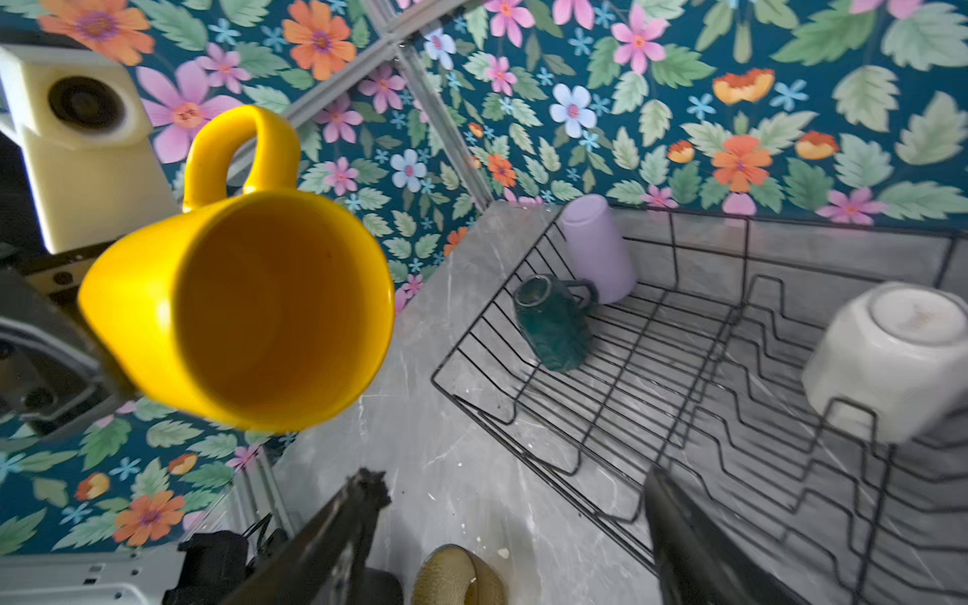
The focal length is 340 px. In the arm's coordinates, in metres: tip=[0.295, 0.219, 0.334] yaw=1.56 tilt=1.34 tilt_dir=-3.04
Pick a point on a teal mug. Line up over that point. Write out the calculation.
Teal mug: at (553, 325)
Spot straight below the gripper: below the picture
Offset right in the picture ≈ -0.031 m
Offset up in the picture ≈ 0.239 m
Picture right, in the arm's axes = (cos(yaw), sin(yaw)) = (cos(1.56), sin(1.56)) = (0.011, 1.000)
Picture up, in the arm's axes = (-sin(yaw), cos(yaw)) = (-1.000, 0.011)
Move = offset right × picture right + offset up × picture up = -0.031 × (0.011, 1.000) + 0.239 × (-1.000, 0.011) = (-0.239, -0.028) m
New position = tip + move = (0.295, 0.219) + (-0.239, -0.028) = (0.056, 0.191) m
Distance to move = √((-0.239)² + (-0.028)²) = 0.241 m
Lined up already (within 0.02 m)? 0.241 ≥ 0.02, so no
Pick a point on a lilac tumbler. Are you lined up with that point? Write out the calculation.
Lilac tumbler: at (597, 248)
Spot straight below the gripper: below the picture
Offset right in the picture ≈ 0.045 m
Offset up in the picture ≈ 0.323 m
Picture right, in the arm's axes = (cos(yaw), sin(yaw)) = (cos(1.56), sin(1.56)) = (0.011, 1.000)
Picture up, in the arm's axes = (-sin(yaw), cos(yaw)) = (-1.000, 0.011)
Move = offset right × picture right + offset up × picture up = 0.045 × (0.011, 1.000) + 0.323 × (-1.000, 0.011) = (-0.323, 0.049) m
New position = tip + move = (0.295, 0.219) + (-0.323, 0.049) = (-0.028, 0.268) m
Distance to move = √((-0.323)² + 0.049²) = 0.327 m
Lined up (within 0.02 m)? 0.327 ≥ 0.02, so no
